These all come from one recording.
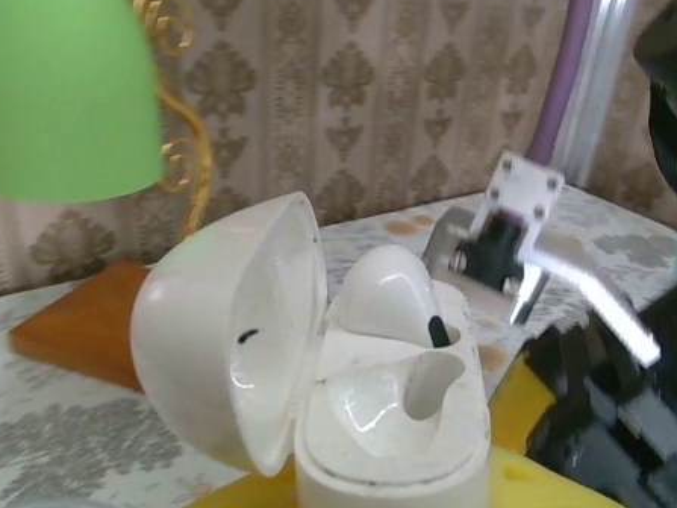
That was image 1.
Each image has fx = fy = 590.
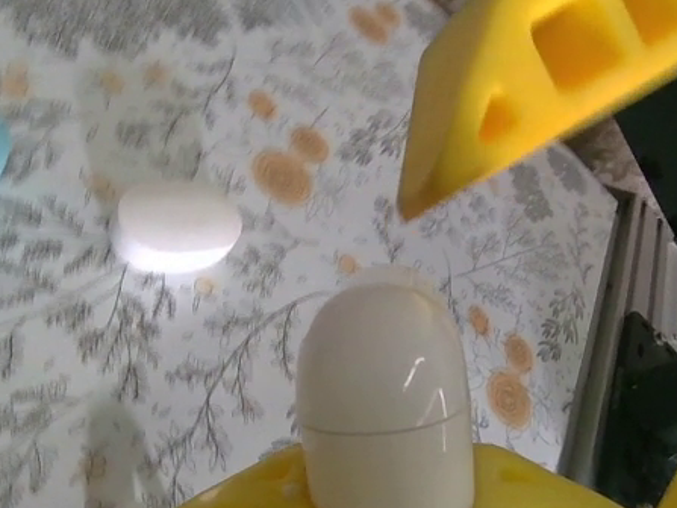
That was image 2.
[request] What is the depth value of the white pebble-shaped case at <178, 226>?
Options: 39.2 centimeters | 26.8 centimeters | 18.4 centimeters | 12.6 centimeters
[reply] 26.8 centimeters
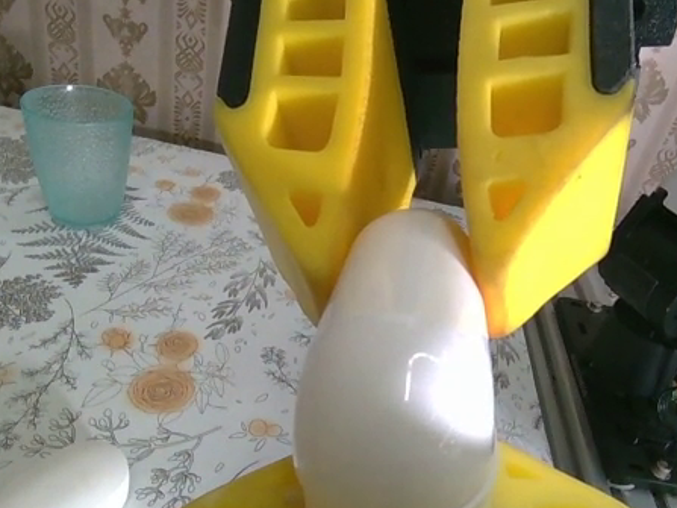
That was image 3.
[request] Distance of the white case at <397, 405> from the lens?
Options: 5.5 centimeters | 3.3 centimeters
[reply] 5.5 centimeters
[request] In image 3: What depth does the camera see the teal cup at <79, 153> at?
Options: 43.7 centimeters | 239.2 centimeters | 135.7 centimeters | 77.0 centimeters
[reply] 43.7 centimeters
